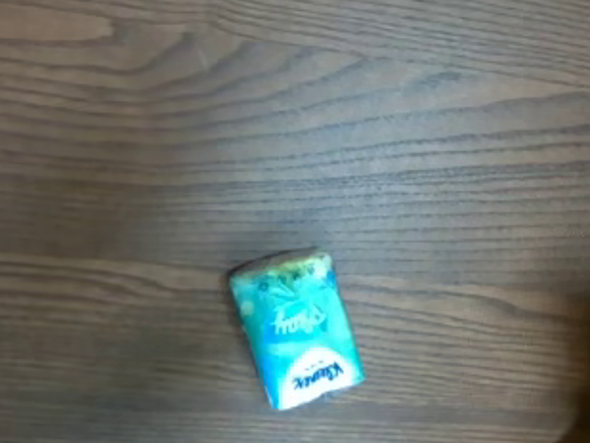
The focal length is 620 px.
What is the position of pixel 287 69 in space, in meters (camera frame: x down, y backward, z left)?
(-0.080, -0.336, 0.003)

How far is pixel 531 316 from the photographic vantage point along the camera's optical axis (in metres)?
0.354

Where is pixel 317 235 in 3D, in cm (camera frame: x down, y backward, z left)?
(0.8, -34.0, -1.3)

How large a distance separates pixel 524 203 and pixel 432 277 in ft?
0.227

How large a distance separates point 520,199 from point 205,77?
0.615ft

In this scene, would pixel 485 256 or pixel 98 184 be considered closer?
pixel 98 184

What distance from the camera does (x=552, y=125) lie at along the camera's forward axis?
0.352 meters

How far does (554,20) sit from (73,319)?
0.312 metres

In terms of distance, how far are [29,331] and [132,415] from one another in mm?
69

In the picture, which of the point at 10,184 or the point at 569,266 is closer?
the point at 10,184

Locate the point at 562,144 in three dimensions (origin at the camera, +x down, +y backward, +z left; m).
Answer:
(-0.045, -0.353, -0.156)

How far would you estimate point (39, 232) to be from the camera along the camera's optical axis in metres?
0.326

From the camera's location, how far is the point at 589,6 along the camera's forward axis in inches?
13.85

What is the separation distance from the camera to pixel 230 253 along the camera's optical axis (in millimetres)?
336

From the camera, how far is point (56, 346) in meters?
0.329

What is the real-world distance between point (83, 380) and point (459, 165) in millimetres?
235

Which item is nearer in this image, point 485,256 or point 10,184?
point 10,184

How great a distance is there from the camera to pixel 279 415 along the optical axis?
341mm

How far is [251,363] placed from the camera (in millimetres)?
339

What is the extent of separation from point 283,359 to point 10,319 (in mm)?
142

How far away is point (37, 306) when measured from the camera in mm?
327
